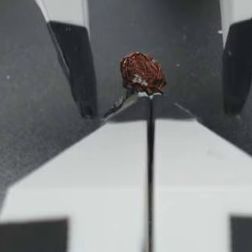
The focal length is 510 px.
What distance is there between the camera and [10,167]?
379 mm

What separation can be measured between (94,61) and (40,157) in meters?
0.100

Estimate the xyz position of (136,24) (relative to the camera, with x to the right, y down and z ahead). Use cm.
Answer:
(0.9, -9.0, 44.6)

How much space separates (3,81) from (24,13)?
8.4 cm

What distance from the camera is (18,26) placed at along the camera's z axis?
0.467 metres

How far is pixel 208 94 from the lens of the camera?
15.30 inches

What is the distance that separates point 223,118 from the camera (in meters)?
0.374

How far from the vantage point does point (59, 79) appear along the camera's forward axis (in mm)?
421

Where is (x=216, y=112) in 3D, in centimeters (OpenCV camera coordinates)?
(6.8, -1.0, 37.8)

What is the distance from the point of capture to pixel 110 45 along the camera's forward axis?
43.6cm

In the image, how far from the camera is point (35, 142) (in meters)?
0.388

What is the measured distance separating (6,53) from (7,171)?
12.2 cm

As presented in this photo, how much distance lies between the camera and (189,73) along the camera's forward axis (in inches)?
15.89

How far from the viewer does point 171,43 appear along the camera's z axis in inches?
16.76

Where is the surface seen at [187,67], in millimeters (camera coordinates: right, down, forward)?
(49, -47, 407)

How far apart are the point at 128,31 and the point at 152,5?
0.125ft
